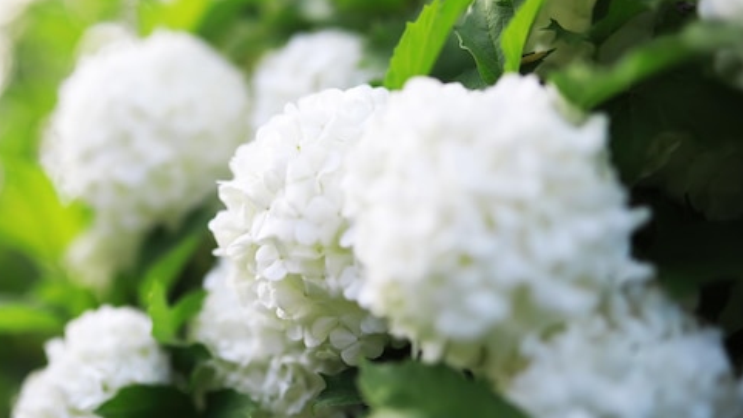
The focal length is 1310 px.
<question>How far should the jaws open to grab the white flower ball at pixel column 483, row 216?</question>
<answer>Approximately 71 millimeters.</answer>
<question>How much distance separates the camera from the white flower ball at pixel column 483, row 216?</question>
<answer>293 millimeters.</answer>
